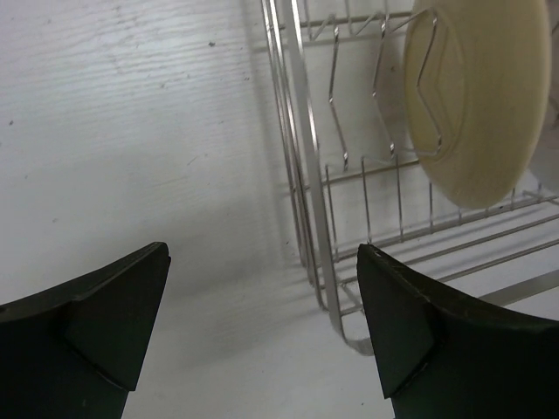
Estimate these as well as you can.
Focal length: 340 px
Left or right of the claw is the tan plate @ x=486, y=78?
Right.

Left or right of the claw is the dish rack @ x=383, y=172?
Right.

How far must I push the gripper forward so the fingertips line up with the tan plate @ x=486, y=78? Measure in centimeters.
About 6.3 centimeters.

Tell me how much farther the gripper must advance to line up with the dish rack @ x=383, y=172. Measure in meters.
About 0.131 meters.

